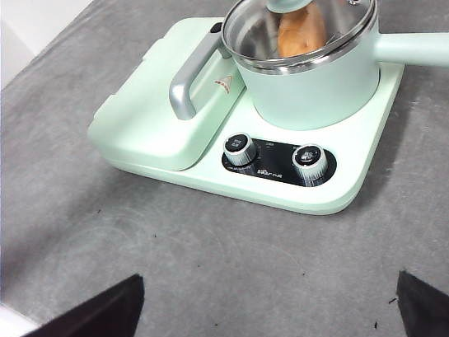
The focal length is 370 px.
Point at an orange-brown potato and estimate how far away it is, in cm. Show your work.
Position in the image: (301, 29)
Endpoints: (277, 37), (323, 22)
Size in the image = sqrt((323 - 277)^2 + (37 - 22)^2) = 48 px
Actual size ≈ 5.0 cm
Distance = focal length * actual size / size in the image = 370 * 5.0 / 48 = 38.5 cm
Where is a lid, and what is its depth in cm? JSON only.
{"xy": [250, 35], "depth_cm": 41.5}
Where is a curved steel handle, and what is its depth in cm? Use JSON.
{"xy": [184, 78], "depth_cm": 41.3}
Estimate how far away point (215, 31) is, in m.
0.45
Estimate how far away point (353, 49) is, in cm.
35.0
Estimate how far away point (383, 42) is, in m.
0.37
